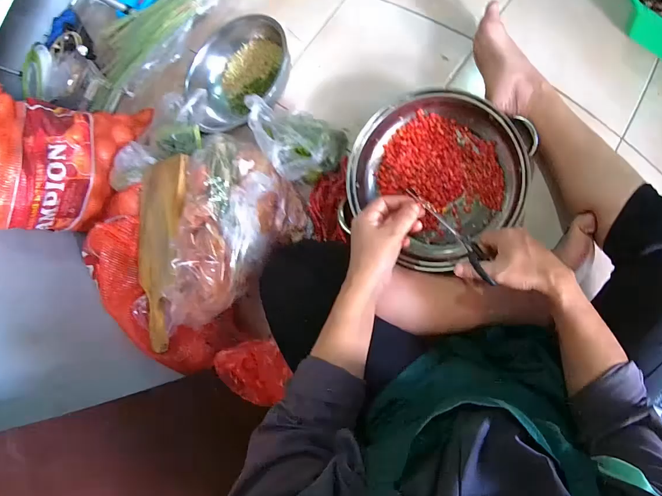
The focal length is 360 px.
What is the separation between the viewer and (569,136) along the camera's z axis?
14.91 inches

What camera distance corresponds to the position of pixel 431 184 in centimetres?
52.7

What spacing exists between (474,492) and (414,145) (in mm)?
488

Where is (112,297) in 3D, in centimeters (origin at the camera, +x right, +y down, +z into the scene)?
(-41.6, 9.7, 58.3)

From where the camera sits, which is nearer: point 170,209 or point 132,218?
point 170,209

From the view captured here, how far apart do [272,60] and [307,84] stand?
10.2cm

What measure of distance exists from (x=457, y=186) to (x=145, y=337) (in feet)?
1.971

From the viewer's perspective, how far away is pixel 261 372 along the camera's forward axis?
613 mm

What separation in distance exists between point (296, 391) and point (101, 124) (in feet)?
2.254

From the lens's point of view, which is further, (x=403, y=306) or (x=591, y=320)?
(x=403, y=306)

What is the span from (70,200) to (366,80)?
0.646 m

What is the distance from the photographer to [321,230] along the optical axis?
0.606 m

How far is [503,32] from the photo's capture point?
0.427 metres

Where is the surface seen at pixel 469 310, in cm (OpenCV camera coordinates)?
(18.9, 8.6, 45.8)

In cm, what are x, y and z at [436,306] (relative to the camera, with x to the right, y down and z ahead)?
(13.9, 7.8, 45.8)

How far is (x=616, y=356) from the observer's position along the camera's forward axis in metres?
0.279

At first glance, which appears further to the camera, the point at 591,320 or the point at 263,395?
the point at 263,395

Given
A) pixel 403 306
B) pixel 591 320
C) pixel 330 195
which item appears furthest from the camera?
pixel 330 195

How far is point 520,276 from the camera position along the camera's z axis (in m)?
0.350

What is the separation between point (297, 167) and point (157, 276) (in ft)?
1.029

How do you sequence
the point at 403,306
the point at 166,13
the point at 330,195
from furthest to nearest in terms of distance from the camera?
the point at 166,13 > the point at 330,195 > the point at 403,306

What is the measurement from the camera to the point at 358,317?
40.8cm

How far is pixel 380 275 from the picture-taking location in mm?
412
